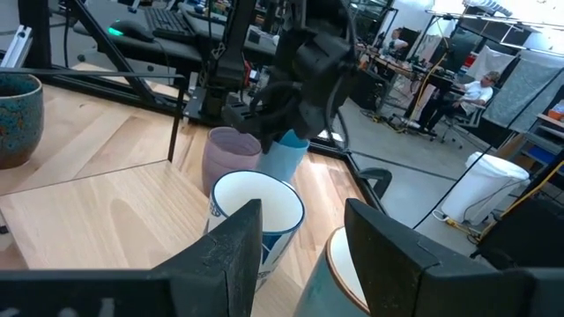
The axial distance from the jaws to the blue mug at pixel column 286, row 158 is 0.37 m.
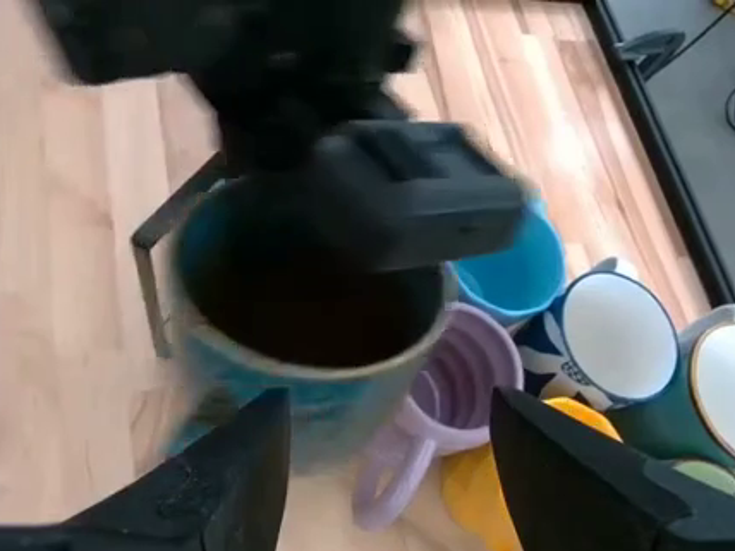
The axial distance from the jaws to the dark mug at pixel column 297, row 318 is 0.13 m.
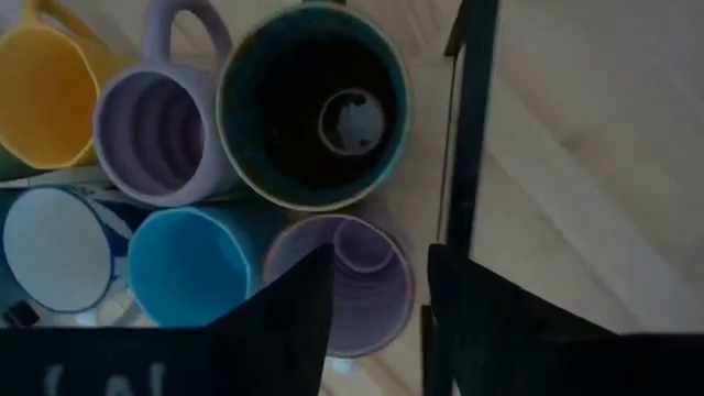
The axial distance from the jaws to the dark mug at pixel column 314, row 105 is 0.18 m.
